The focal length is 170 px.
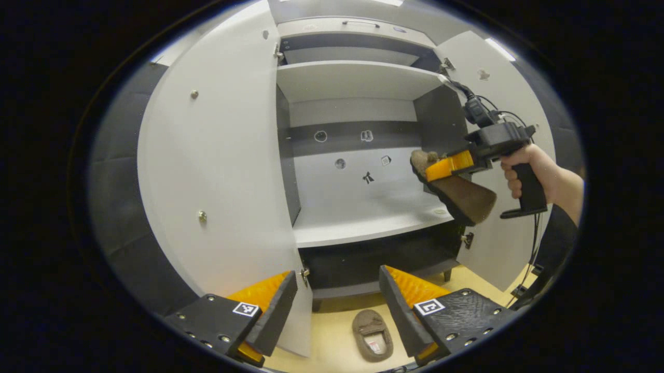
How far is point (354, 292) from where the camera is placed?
1.153 feet

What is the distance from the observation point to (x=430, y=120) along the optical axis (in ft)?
1.62

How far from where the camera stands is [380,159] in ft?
1.88

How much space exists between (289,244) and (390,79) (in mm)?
583

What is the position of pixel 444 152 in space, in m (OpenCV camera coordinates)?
(0.379, -0.141, 0.454)

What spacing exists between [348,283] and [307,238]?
0.21 metres

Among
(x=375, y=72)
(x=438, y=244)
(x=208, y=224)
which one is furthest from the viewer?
(x=438, y=244)

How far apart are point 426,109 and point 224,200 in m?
0.70

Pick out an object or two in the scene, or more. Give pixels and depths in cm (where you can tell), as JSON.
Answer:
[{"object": "shoe cabinet", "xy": [358, 77], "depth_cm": 38.9}, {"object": "pale floor", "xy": [332, 336]}, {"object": "brown slipper", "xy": [372, 334]}]

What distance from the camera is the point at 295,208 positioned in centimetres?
48.4

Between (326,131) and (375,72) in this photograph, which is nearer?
(375,72)

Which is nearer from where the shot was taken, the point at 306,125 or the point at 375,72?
the point at 375,72

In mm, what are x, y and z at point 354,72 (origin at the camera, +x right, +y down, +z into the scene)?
(62, -378, 362)

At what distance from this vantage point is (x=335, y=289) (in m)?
0.37

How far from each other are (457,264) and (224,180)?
0.59 meters

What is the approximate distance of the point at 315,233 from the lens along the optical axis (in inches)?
13.86

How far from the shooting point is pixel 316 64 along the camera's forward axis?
31.1 centimetres

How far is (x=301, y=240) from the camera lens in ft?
1.07
